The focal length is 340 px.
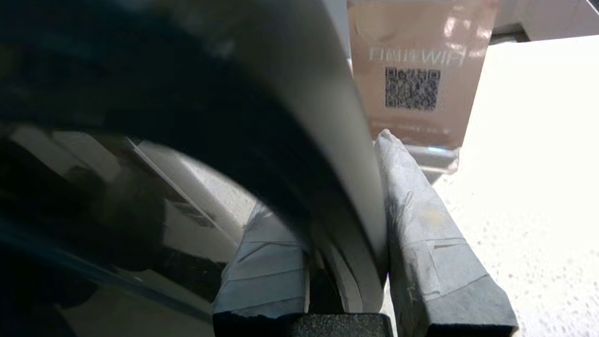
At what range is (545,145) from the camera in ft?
1.042

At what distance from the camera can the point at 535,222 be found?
0.275 m

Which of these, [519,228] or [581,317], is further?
[519,228]

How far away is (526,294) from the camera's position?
243 millimetres

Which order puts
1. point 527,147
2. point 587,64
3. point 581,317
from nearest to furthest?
point 581,317
point 527,147
point 587,64

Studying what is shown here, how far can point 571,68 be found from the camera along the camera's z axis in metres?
0.374

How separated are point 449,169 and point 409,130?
5.4 centimetres

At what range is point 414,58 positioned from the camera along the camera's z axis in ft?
0.869

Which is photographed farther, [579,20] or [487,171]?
[579,20]

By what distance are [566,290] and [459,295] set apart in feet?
0.807

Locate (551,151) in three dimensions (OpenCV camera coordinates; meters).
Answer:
(0.238, -0.016, 0.312)

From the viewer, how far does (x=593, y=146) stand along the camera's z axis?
0.305 metres

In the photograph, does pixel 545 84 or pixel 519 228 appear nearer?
pixel 519 228

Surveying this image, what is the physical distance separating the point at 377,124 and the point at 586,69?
25.9cm

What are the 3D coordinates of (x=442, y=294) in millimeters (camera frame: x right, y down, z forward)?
(28, 25, 66)

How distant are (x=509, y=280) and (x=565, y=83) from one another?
0.249 m

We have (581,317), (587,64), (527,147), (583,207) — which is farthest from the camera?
(587,64)

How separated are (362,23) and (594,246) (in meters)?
0.248

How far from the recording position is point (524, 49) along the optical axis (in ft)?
1.345

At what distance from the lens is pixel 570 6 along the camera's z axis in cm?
120.0

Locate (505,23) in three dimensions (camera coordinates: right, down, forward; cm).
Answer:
(97.7, -68.9, 157.7)

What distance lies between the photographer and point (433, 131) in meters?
0.314

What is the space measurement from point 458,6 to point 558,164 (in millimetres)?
184
